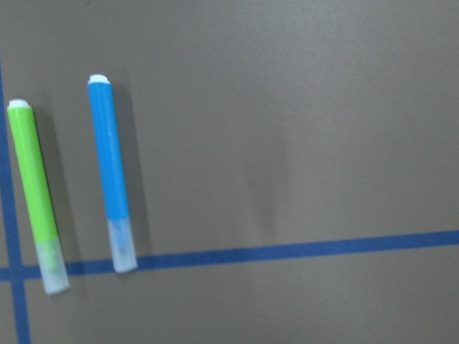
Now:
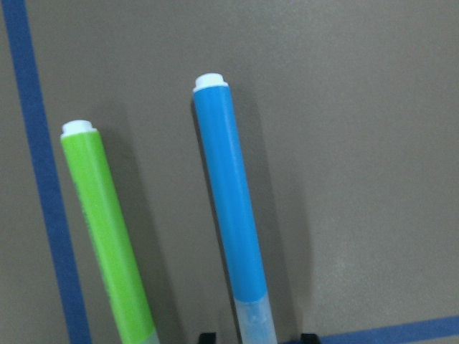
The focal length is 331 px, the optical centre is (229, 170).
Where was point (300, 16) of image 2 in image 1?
[160, 42]
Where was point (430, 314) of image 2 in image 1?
[242, 242]
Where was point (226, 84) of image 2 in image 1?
[108, 82]
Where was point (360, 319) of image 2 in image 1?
[193, 241]
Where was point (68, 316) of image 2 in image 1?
[6, 225]
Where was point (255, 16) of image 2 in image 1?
[133, 41]
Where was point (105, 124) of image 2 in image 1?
[37, 103]
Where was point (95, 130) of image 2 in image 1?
[28, 106]
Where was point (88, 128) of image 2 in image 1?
[24, 105]
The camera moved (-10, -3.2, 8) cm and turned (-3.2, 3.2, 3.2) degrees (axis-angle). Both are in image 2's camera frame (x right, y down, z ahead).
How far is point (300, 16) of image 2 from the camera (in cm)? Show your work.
Same point in image 1: (160, 42)
Lens distortion: small
Corrected for the turn = (160, 42) rotated by (3.2, -3.2, -3.2) degrees = (131, 23)
Shift in x = 131 - 300 = -169 px
Pixels from centre = 131 - 229 = -98 px
Depth = (focal length × move right - pixels from centre × move ahead) / shift = (331 × (-10) - (-98) × 8) / (-169) = (-3310 - (-784)) / (-169) = -2526 / (-169) = 14.9 cm
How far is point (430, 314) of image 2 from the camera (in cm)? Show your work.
Same point in image 1: (242, 242)
Lens distortion: small
Corrected for the turn = (242, 242) rotated by (3.2, -3.2, -3.2) degrees = (227, 222)
Shift in x = 227 - 430 = -203 px
Pixels from centre = 227 - 229 = -2 px
Depth = (focal length × move right - pixels from centre × move ahead) / shift = (331 × (-10) - (-2) × 8) / (-203) = (-3310 - (-16)) / (-203) = -3294 / (-203) = 16.2 cm
